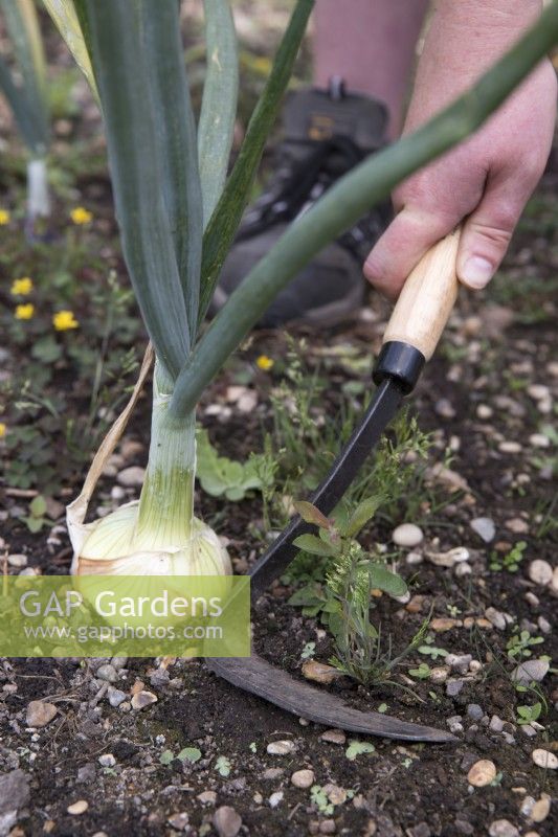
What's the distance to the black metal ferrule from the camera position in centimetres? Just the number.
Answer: 74.4
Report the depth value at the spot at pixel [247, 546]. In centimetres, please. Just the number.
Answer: 86.3
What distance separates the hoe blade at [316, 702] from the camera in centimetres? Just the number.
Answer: 74.3
